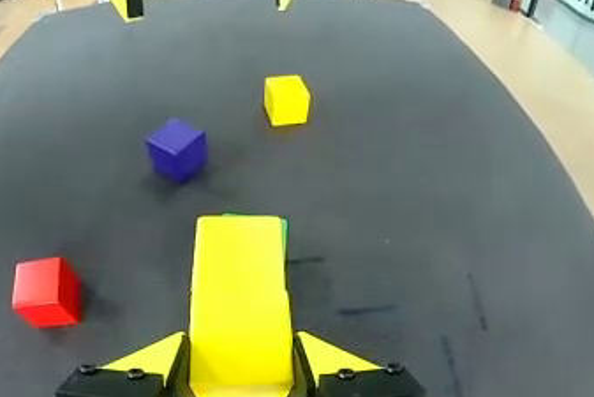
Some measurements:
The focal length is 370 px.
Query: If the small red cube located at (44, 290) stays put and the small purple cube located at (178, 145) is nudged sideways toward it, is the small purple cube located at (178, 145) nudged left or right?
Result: left
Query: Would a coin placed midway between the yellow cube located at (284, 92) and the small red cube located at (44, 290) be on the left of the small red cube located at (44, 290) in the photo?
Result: no
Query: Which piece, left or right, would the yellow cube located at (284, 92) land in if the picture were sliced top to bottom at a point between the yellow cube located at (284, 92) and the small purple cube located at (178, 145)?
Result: right
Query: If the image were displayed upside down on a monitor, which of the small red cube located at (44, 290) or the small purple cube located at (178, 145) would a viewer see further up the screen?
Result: the small red cube
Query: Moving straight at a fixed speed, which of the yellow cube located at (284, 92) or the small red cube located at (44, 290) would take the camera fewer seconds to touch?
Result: the small red cube
